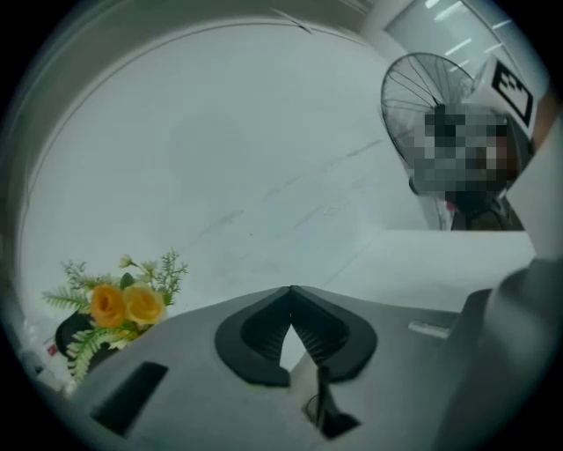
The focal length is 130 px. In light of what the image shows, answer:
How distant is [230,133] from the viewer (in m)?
0.31

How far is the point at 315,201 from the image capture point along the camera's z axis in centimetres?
37.8

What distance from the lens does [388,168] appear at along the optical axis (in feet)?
1.57

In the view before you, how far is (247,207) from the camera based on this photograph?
0.33m

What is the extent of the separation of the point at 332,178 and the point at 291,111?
264mm

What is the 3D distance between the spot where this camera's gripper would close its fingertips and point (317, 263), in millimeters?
292

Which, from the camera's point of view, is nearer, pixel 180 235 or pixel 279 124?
pixel 180 235

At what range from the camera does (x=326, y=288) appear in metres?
0.39

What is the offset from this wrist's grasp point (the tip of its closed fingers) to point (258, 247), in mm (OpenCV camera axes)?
(-74, 8, 227)

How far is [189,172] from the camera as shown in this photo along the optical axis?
0.29m

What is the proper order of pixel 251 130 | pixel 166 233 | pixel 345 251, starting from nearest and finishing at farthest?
pixel 166 233, pixel 251 130, pixel 345 251

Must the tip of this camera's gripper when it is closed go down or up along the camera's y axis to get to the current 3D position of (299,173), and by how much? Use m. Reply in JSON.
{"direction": "up", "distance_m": 0.202}

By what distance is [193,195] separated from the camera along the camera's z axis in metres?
0.29

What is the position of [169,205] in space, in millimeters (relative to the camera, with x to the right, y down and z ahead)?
(-293, -48, 277)

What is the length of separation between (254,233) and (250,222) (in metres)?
0.03

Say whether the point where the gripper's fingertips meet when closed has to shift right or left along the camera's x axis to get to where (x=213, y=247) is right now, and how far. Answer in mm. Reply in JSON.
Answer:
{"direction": "left", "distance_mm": 184}

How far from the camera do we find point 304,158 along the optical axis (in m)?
0.37

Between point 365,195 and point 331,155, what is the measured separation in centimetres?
19.1

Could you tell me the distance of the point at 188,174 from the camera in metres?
0.29

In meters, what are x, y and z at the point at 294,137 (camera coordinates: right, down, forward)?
(0.033, -0.265, 0.363)

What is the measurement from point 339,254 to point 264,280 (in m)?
0.24

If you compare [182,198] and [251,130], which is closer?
[182,198]

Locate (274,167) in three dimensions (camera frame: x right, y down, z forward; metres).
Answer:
(-0.024, -0.156, 0.348)

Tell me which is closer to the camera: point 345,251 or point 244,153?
point 244,153

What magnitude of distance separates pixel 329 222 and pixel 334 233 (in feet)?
0.13

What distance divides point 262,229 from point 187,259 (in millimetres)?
211

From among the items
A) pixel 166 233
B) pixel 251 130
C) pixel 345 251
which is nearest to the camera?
pixel 166 233
